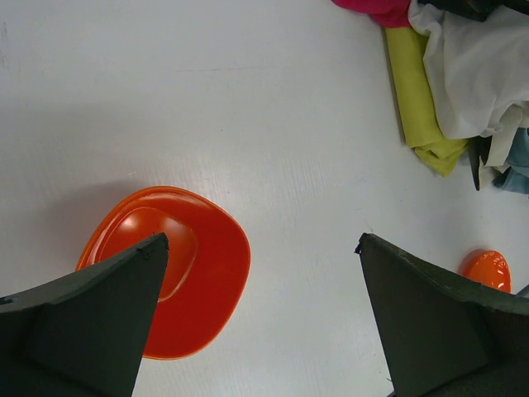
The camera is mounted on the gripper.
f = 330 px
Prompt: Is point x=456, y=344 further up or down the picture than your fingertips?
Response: Down

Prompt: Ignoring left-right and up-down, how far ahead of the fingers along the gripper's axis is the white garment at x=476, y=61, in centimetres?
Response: About 27.9 cm

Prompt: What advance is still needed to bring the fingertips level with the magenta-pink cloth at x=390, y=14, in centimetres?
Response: About 34.6 cm

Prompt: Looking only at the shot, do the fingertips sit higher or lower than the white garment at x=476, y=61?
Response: Lower

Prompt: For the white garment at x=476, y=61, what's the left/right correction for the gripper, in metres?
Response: Right 0.242 m

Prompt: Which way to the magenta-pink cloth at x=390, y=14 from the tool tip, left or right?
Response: Right

